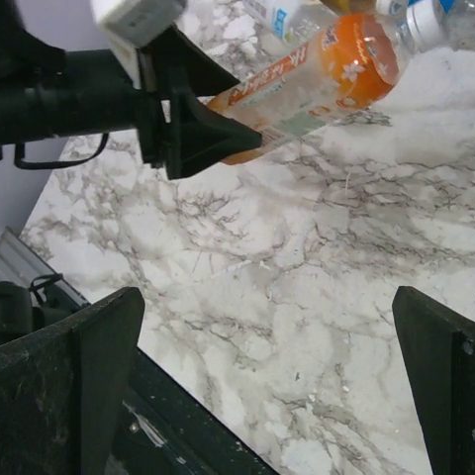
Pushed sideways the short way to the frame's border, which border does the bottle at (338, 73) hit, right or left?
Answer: right
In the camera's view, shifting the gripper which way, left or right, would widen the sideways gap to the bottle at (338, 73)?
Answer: left
